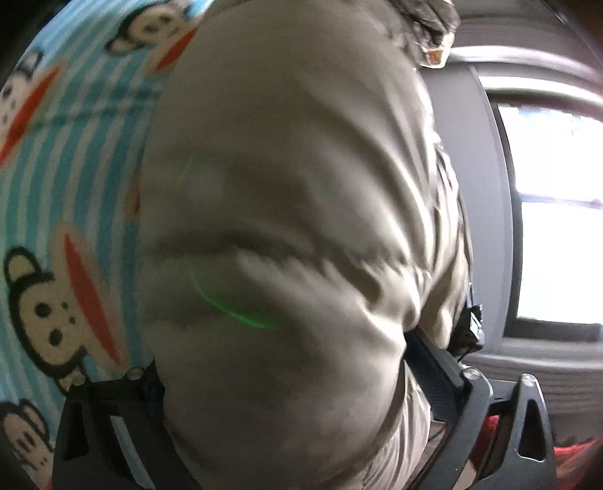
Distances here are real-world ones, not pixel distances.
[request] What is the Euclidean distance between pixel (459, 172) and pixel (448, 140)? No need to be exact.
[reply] Straight line: 17 cm.
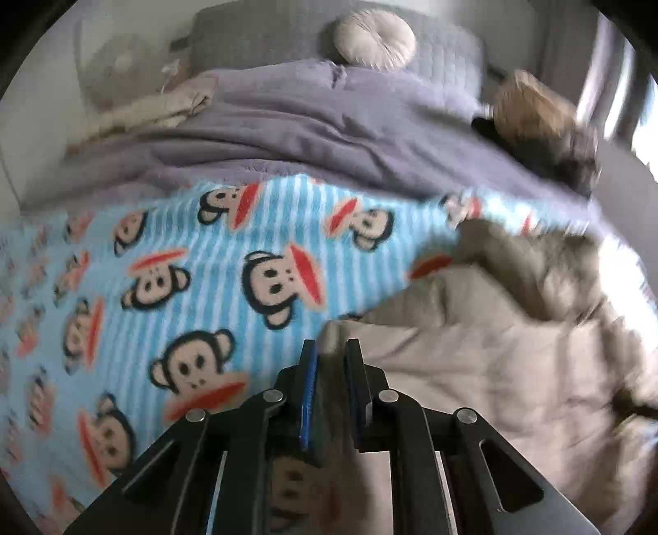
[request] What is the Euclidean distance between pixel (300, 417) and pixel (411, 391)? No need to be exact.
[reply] Straight line: 10 cm.
